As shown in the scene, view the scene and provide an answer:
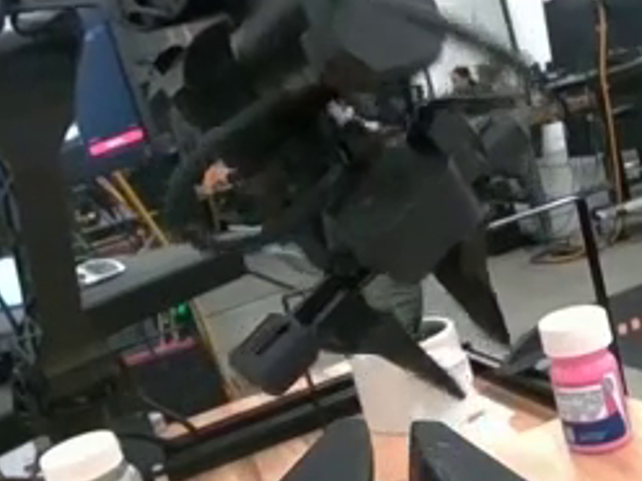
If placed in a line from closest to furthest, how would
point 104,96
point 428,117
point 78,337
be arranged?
point 428,117 → point 78,337 → point 104,96

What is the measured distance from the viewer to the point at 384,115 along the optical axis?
35.8 centimetres

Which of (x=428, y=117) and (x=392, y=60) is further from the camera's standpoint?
(x=428, y=117)

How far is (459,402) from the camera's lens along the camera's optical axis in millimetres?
449

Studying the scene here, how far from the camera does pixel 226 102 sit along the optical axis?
38.0 cm

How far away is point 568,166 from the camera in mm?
4396

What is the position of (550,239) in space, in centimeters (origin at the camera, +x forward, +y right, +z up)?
(418.8, 114.0, 0.0)

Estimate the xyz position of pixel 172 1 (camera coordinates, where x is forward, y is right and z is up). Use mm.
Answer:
(365, -64, 101)

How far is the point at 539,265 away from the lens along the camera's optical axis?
4.06 m

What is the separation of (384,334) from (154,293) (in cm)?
73.1

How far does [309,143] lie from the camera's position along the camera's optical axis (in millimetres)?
379

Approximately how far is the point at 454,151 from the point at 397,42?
6.8cm

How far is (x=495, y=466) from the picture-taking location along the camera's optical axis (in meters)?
0.09

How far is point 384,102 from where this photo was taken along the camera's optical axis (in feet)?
1.14

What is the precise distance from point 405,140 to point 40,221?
0.37m

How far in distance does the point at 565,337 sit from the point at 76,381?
419 mm

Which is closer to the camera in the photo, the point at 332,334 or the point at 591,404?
the point at 332,334

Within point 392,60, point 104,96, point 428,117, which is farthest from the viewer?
point 104,96

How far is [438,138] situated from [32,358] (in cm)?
44.6

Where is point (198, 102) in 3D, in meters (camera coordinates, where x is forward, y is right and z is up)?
(0.381, -0.055, 0.061)

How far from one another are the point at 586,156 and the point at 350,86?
14.014 ft

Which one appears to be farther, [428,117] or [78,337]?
[78,337]

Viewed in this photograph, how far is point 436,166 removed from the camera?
359 mm
